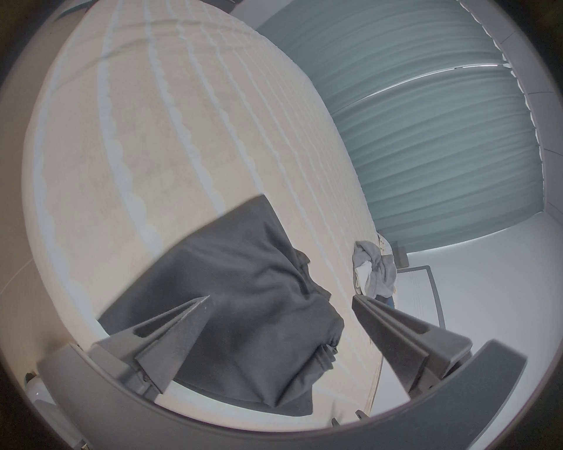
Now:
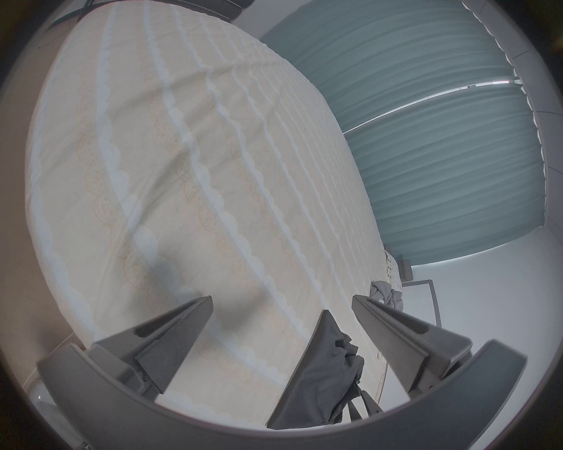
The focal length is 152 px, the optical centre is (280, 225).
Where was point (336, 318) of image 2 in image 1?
[287, 228]
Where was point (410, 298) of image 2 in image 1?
[406, 284]
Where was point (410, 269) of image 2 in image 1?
[406, 256]
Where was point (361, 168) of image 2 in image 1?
[352, 149]
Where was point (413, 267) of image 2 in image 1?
[408, 254]
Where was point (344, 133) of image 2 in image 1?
[332, 111]
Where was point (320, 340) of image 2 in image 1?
[240, 216]
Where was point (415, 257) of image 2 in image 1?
[410, 244]
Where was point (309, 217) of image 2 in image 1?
[253, 109]
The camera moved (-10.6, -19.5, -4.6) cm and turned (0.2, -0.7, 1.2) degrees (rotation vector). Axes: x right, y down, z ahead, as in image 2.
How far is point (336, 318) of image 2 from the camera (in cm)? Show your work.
In image 1: (287, 228)
Lens distortion: too large to triangulate
Depth by eye ≈ 28.6 cm
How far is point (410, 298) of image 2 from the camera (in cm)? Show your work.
In image 1: (406, 284)
Lens distortion: too large to triangulate
Depth by eye ≈ 106.3 cm
